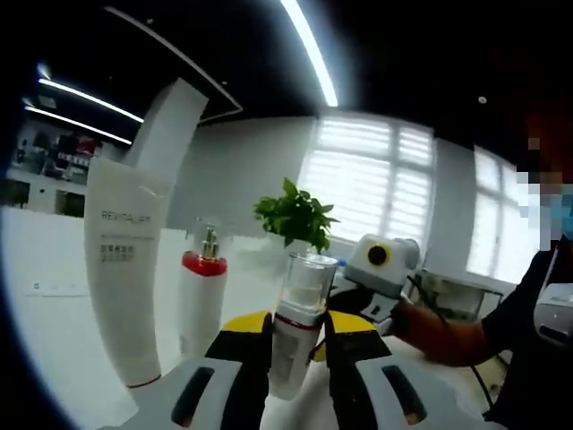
Q1. the depth at the surface at (x=172, y=144)?
Options: 209 cm | 114 cm
A1. 209 cm

Q2. I wonder if the surface at (x=431, y=253) is further away from the camera than the surface at (x=306, y=116).
Options: No | Yes
A2. No

Q3. What's the z-distance of the surface at (x=246, y=293) from the camera?
Options: 22 cm | 12 cm | 78 cm | 42 cm
A3. 42 cm

Q4. What's the camera's distance to the surface at (x=378, y=118)?
Options: 127 cm | 224 cm
A4. 224 cm

Q5. What's the camera depth reading for the surface at (x=364, y=159)?
Options: 53 cm | 110 cm | 227 cm
A5. 227 cm

